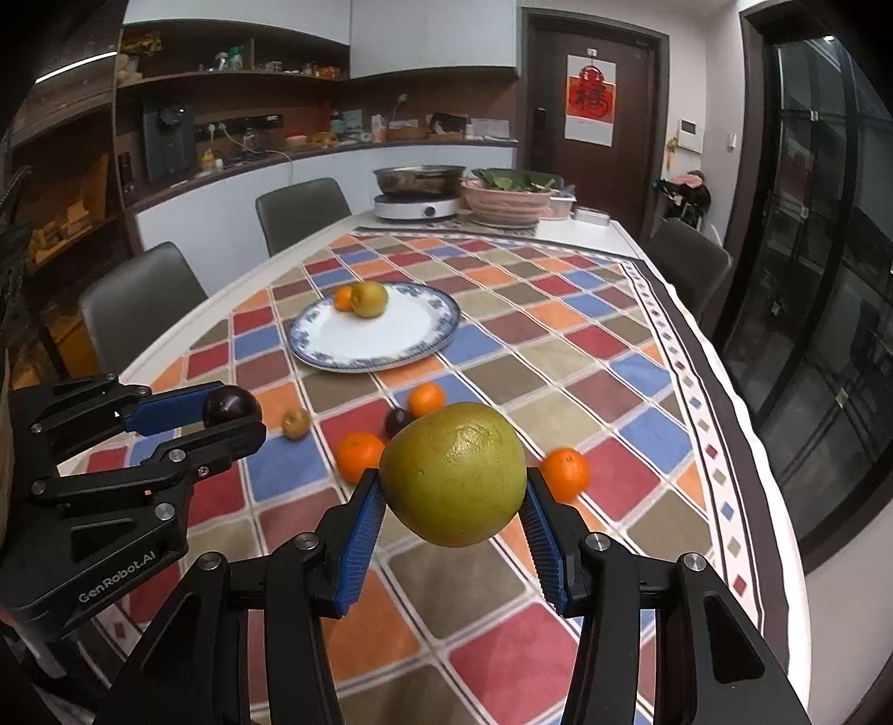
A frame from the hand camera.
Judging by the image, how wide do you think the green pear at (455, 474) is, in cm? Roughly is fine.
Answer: 5 cm
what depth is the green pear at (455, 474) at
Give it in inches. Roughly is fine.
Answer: 4 in
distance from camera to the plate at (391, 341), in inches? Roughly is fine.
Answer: 16 in
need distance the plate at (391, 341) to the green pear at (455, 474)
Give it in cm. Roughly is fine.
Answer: 32 cm
